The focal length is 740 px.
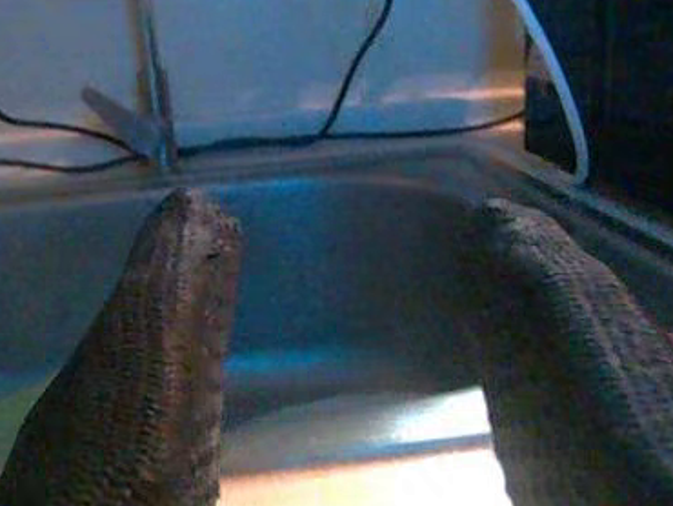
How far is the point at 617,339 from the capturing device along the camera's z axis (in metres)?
0.071

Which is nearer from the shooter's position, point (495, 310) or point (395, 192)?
point (495, 310)

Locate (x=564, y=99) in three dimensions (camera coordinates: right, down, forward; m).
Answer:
(0.123, -0.083, 0.397)

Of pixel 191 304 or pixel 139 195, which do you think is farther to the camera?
pixel 139 195

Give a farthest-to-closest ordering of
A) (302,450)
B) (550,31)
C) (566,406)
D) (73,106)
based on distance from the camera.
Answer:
(73,106) → (550,31) → (302,450) → (566,406)

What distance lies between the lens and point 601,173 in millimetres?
482

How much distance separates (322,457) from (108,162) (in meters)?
0.464

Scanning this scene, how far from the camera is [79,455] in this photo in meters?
0.061

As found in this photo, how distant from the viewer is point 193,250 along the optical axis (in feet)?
0.273

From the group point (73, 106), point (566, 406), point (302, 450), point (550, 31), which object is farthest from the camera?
point (73, 106)

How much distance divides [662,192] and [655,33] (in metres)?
0.088

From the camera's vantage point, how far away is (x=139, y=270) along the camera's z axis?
0.262 feet

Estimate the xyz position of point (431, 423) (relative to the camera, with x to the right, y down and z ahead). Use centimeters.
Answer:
(3.0, 5.4, 24.3)

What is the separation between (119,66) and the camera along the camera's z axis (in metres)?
0.598

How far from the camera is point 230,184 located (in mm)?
572

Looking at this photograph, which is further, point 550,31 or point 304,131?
point 304,131

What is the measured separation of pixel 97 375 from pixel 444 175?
499 mm

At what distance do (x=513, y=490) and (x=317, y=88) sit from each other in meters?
0.597

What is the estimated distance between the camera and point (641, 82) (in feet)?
1.382

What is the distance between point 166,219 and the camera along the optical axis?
0.294ft

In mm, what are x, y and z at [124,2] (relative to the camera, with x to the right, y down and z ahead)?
(-175, -206, 578)

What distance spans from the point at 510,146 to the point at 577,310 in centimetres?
54.5

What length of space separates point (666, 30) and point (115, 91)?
422 mm
